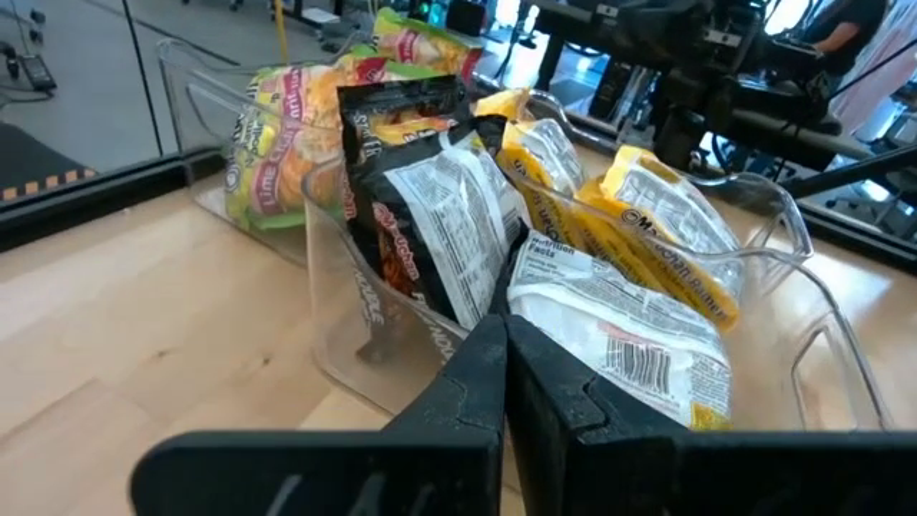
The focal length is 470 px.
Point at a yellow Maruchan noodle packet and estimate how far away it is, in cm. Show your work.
Pixel: (651, 199)
Opposite edges: (613, 162), (737, 301)
Size in pixels = sqrt((737 - 613)^2 + (301 - 162)^2) = 186 px
Actual size ≈ 13.6 cm
Distance from the camera = focal length * actual size / size in pixels = 470 * 13.6 / 186 = 34.4 cm
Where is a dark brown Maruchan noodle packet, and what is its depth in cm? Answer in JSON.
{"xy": [444, 199], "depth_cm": 23.0}
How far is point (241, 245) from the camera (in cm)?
31.3
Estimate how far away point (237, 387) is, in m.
0.228
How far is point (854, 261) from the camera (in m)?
0.578
